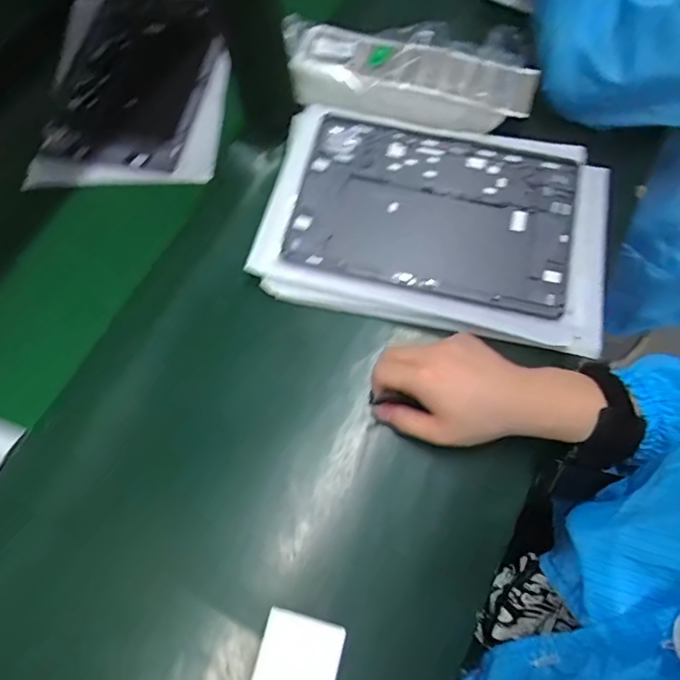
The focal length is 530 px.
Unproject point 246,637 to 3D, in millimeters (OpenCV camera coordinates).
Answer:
(-69, 221, 391)

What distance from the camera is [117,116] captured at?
610 mm

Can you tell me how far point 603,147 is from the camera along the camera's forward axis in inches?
22.67

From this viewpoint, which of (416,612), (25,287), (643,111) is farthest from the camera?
(25,287)

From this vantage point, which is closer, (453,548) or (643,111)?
(453,548)

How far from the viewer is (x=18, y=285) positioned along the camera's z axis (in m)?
0.575

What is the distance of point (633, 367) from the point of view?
1.338 ft

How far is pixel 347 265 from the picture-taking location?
481 millimetres

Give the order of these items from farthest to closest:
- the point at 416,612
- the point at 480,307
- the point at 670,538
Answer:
1. the point at 480,307
2. the point at 416,612
3. the point at 670,538

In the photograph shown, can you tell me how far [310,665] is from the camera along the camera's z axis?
0.377 metres

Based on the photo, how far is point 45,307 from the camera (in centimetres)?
58.2

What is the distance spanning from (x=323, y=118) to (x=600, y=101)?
0.876ft

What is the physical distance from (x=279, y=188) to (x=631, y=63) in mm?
321

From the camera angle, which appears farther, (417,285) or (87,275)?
(87,275)

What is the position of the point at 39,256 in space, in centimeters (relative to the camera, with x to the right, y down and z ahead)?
(-32.6, -9.1, 57.3)

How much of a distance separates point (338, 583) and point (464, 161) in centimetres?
39.3

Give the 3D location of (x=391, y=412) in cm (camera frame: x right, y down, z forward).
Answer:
(4.1, 5.8, 42.5)

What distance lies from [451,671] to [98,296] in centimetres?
49.8

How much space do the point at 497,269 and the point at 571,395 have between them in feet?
0.431

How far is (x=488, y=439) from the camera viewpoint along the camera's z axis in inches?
16.07

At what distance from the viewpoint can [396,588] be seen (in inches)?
15.47

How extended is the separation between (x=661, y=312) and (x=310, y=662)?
0.731m

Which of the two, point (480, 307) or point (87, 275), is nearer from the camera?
point (480, 307)
